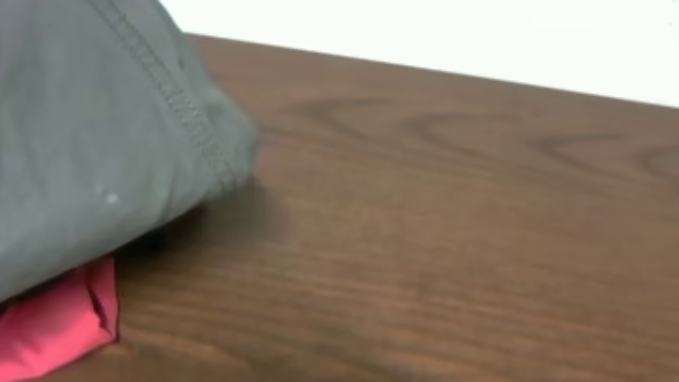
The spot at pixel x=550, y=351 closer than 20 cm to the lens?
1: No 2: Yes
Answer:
1
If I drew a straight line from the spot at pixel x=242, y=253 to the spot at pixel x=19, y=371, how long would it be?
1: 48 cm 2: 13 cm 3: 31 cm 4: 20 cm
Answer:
2
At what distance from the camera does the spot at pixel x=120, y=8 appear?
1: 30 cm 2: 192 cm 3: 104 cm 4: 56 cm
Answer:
1
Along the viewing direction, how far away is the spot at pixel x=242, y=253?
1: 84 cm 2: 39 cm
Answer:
2
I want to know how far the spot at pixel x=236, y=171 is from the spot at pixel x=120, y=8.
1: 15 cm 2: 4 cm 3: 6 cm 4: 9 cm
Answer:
4
